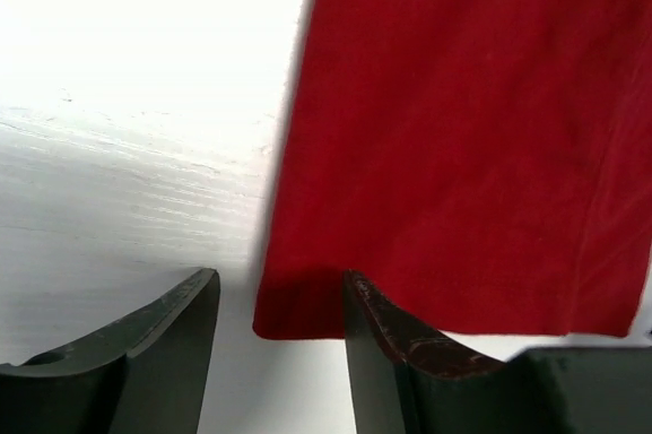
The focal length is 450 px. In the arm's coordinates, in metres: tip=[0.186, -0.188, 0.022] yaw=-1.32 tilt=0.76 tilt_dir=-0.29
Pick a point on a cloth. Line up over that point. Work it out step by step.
Cloth: pixel (474, 161)
Going straight down, the gripper lands at: (266, 271)
Error right in the picture ≈ 0.090 m
Error up in the picture ≈ 0.035 m
Picture right, in the arm's axes = (cos(yaw), sin(yaw)) = (cos(-1.32), sin(-1.32)) = (0.248, -0.969)
Picture up, in the arm's axes = (-sin(yaw), cos(yaw)) = (0.969, 0.248)
Move = error right × picture right + error up × picture up = 0.090 × (0.248, -0.969) + 0.035 × (0.969, 0.248) = (0.056, -0.079) m
New position = tip + move = (0.186, -0.188) + (0.056, -0.079) = (0.242, -0.267) m
Distance to move = √(0.056² + (-0.079)²) = 0.097 m
Lined up before the move (within 0.02 m)? 0.097 ≥ 0.02, so no
